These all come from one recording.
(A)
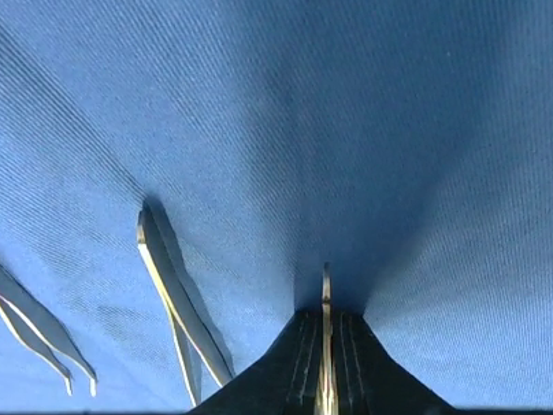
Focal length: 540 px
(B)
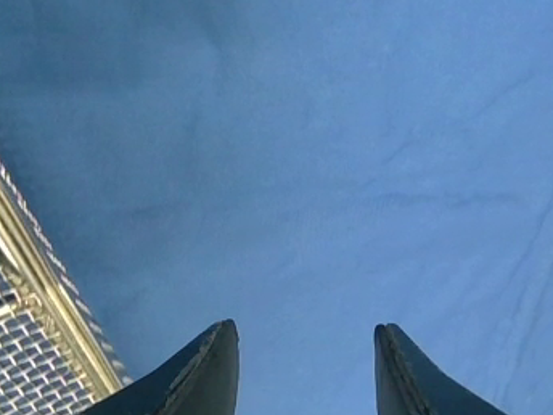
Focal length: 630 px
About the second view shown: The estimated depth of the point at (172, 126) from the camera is 22 centimetres.
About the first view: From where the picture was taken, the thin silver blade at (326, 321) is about 13 centimetres away.
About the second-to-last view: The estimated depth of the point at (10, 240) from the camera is 13 centimetres.
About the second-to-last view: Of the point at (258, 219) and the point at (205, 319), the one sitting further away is the point at (205, 319).
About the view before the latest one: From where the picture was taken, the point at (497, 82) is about 8 centimetres away.
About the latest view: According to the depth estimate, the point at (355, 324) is 30 centimetres from the camera.
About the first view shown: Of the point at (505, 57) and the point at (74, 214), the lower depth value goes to the point at (505, 57).
